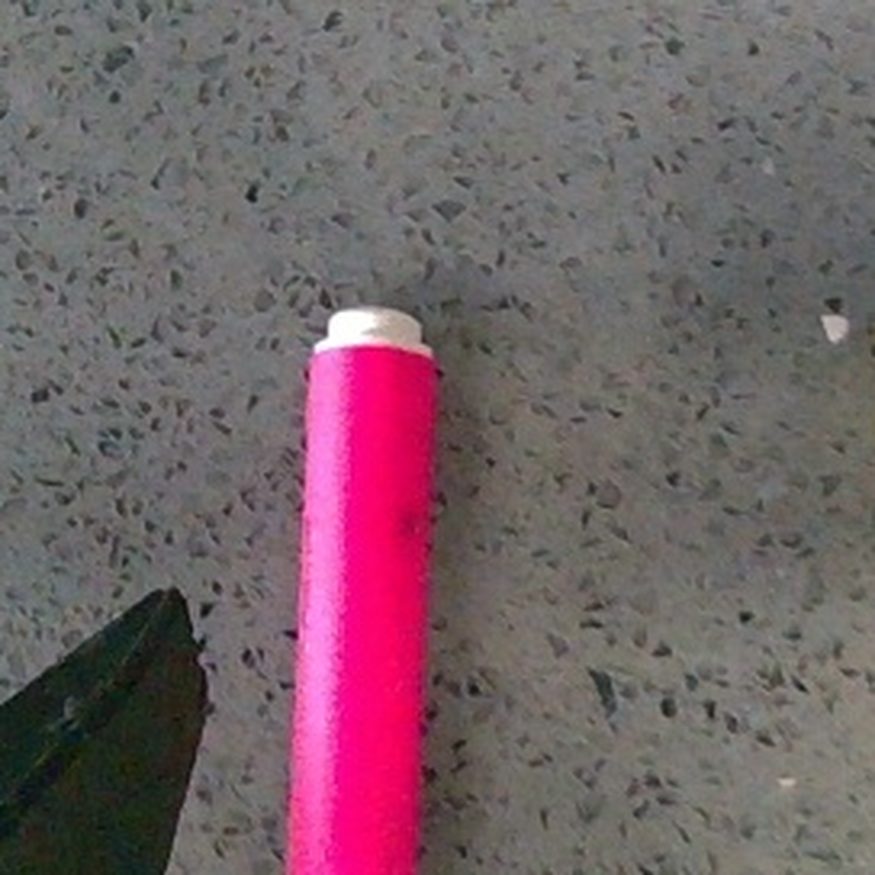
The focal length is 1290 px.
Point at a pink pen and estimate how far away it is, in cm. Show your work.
Pixel: (355, 796)
Edge pixels: (296, 704), (421, 710)
Size in pixels = √((421 − 296)² + (710 − 704)²) = 125 px
True size ≈ 1.4 cm
Depth = focal length × true size ÷ size in pixels = 1290 × 1.4 ÷ 125 = 14.4 cm
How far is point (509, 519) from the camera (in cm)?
16.1
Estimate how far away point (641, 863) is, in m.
0.152
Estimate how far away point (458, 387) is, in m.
0.165
